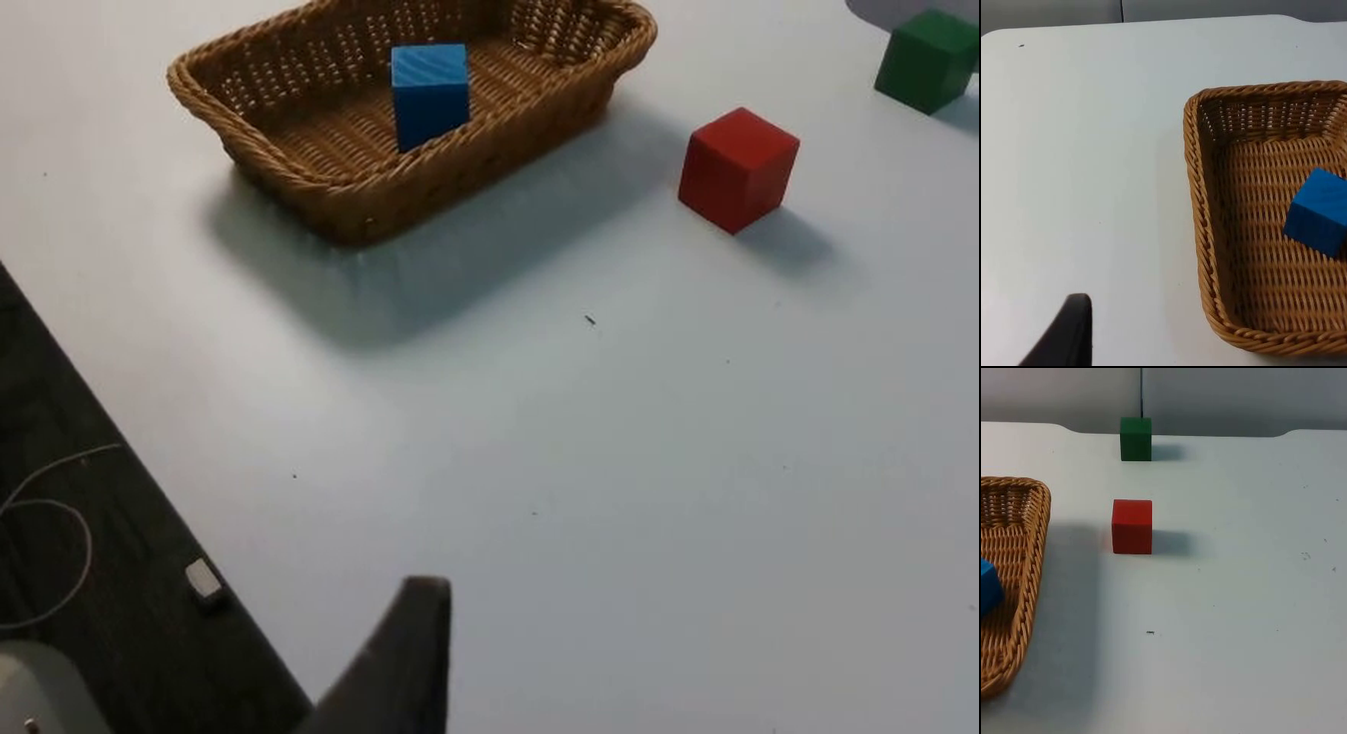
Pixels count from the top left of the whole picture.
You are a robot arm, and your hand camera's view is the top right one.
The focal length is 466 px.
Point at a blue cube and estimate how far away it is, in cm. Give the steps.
Position in the image: (1322, 211)
Edge pixels: (1306, 245), (1339, 177)
Span in pixels = √((1339 - 1306)² + (245 - 177)²) = 76 px
Actual span ≈ 7.0 cm
Depth = focal length × actual span / span in pixels = 466 × 7.0 / 76 = 42.9 cm
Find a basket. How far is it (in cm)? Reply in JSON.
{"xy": [1196, 191], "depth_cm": 44.1}
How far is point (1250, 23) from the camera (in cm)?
74.0
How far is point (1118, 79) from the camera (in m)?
0.684
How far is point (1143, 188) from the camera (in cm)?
53.7
